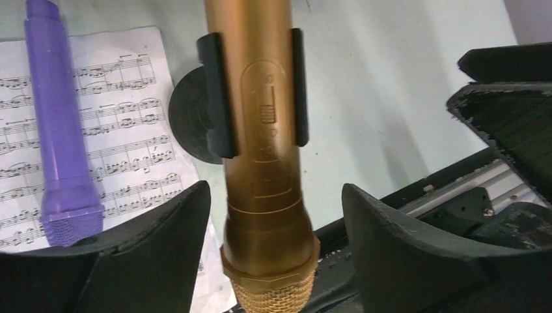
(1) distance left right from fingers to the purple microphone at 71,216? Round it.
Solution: Left by 7 inches.
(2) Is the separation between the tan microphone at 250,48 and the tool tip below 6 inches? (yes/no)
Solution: Yes.
